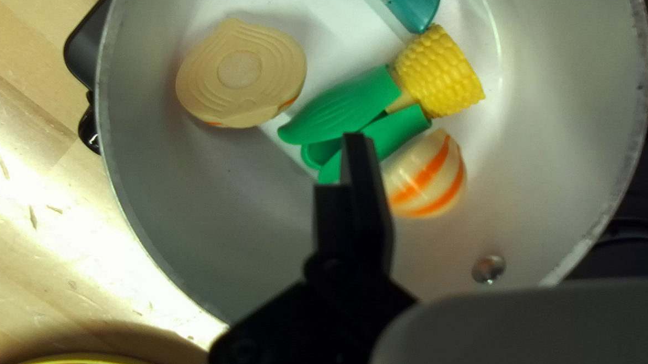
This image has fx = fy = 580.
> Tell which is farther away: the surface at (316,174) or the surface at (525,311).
The surface at (316,174)
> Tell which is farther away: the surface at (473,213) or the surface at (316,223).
The surface at (473,213)
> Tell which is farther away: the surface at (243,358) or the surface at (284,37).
The surface at (284,37)
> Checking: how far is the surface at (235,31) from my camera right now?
24.7 centimeters
